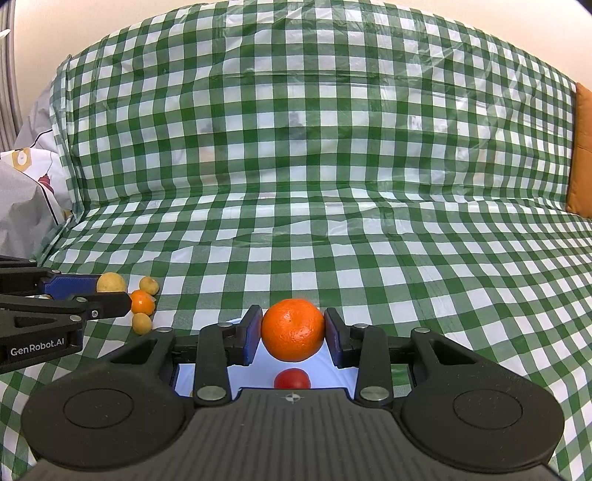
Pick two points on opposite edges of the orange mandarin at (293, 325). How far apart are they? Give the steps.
Real size ≈ 3.3 cm
Endpoints: (293, 298), (293, 362)
Size in the image = 362 - 298 = 64 px
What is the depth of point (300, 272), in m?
0.383
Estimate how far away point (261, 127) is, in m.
0.511
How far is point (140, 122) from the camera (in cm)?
47.4
